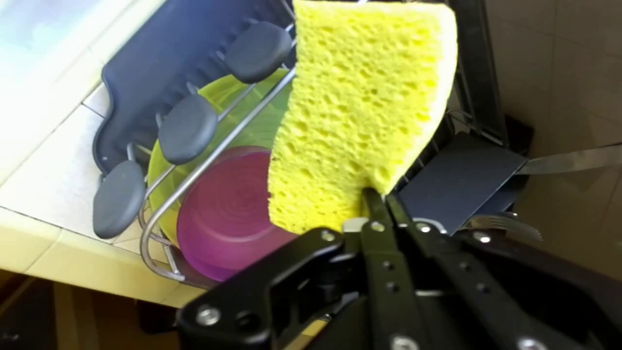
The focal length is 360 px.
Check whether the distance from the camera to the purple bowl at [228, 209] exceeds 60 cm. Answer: nope
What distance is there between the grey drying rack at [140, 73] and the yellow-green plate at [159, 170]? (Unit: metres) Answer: It comes to 0.077 m.
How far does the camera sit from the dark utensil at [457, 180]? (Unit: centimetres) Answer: Approximately 45.0 cm.
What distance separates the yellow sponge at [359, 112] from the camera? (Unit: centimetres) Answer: Looks like 15.0 cm.
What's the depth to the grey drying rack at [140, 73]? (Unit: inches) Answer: 10.6 in from the camera.
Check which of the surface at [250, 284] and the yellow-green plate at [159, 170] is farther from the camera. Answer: The yellow-green plate at [159, 170] is further away.
